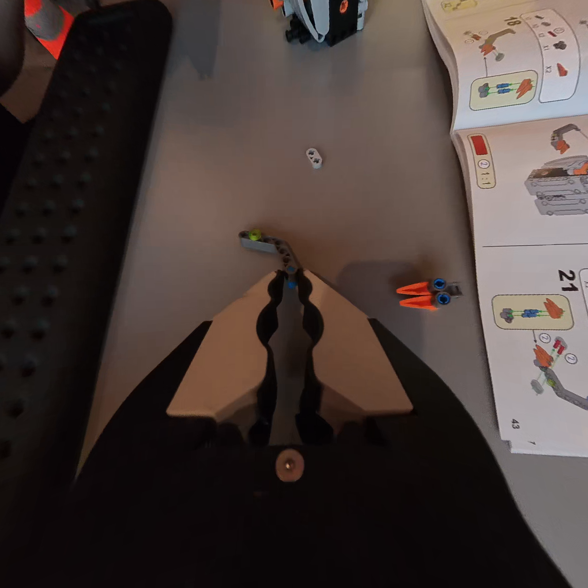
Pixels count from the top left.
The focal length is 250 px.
Input: Depth-wise, pixel <54, 220> or pixel <401, 413>: which comes first?
Output: Pretty sure it's pixel <401, 413>.
Input: What is the distance between the camera and pixel <476, 328>? Answer in cm.
Output: About 13.2 cm.
Input: Determine the distance from pixel <54, 220> to pixel <574, 548>. Answer in cm.
Output: Best guess: 33.4 cm.
